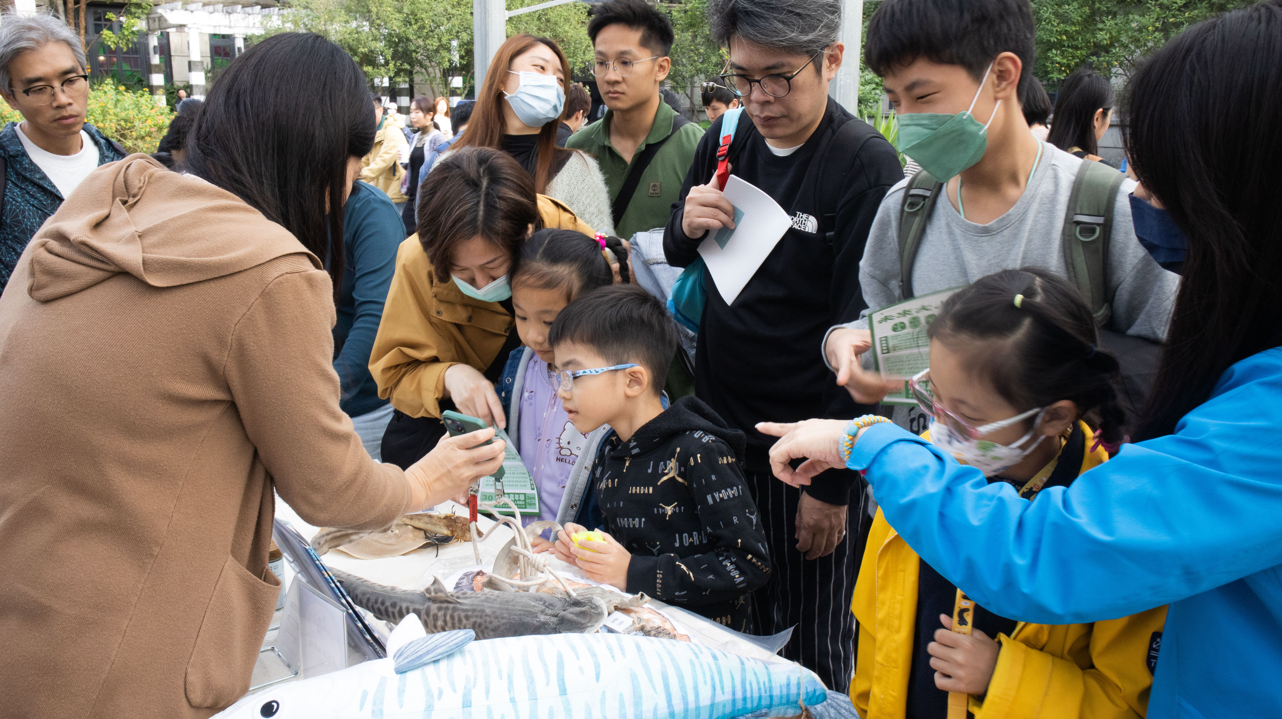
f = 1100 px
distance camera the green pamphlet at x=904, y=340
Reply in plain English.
Close to 1.45 m.
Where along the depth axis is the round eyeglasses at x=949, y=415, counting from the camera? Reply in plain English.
The round eyeglasses at x=949, y=415 sits about 1.33 m away.
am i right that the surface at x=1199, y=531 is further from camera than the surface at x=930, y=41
no
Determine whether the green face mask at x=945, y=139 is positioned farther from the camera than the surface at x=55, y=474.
yes
